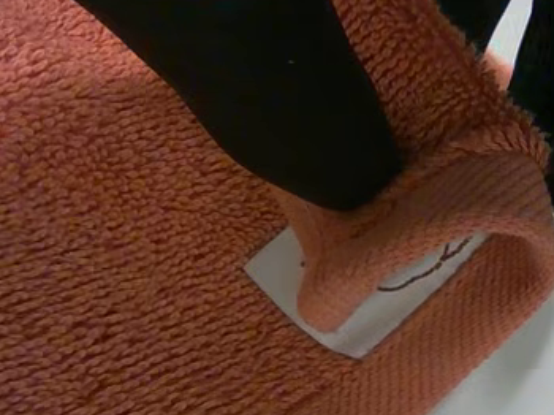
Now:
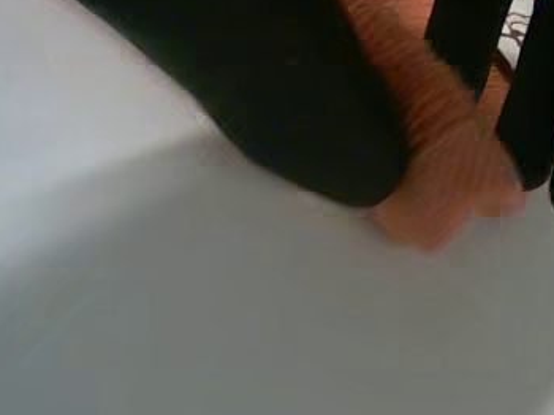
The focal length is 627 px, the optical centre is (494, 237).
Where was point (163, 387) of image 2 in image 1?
out of view
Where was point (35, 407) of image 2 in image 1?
out of view
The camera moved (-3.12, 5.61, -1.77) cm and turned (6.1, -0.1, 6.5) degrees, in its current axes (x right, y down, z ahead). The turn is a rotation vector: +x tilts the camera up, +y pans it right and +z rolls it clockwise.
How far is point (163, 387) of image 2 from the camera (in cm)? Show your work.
Same point in image 1: out of view, so can't triangulate
Depth by eye ≈ 9.0 cm
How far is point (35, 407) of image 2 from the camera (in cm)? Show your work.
Same point in image 1: out of view, so can't triangulate
Depth by eye ≈ 8.1 cm
